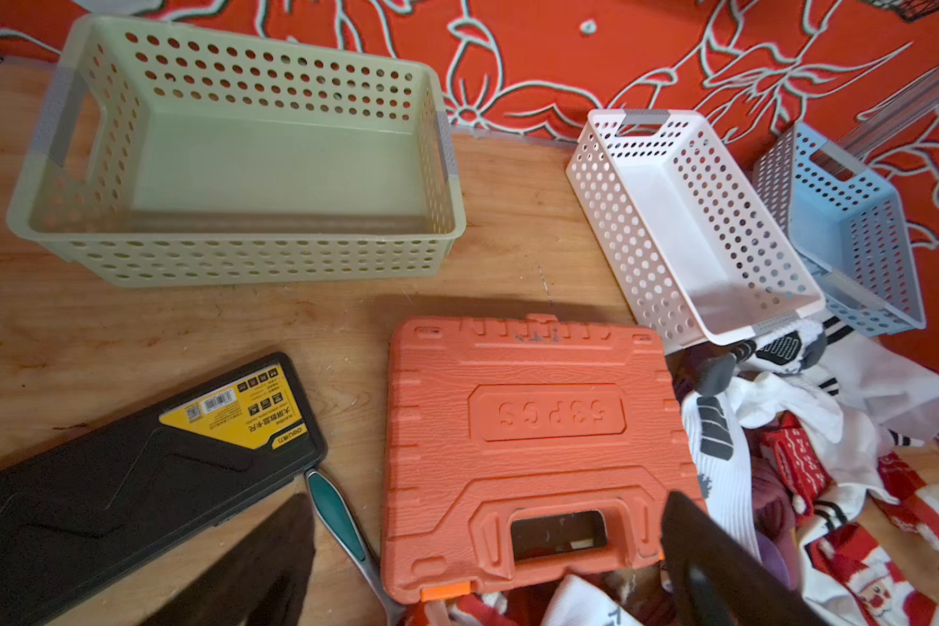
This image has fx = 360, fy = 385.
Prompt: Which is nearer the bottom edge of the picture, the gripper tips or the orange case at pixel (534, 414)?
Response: the gripper tips

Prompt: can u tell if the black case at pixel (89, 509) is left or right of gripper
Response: left

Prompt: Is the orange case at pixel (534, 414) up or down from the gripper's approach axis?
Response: down

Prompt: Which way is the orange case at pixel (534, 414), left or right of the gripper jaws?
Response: right

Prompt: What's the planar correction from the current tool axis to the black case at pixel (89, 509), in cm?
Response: left: 24.6 cm and down: 11.6 cm

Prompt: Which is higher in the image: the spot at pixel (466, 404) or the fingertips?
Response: the spot at pixel (466, 404)

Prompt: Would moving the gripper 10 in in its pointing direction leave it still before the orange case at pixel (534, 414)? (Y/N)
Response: N

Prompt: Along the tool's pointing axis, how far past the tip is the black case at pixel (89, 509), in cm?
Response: 8.2 cm

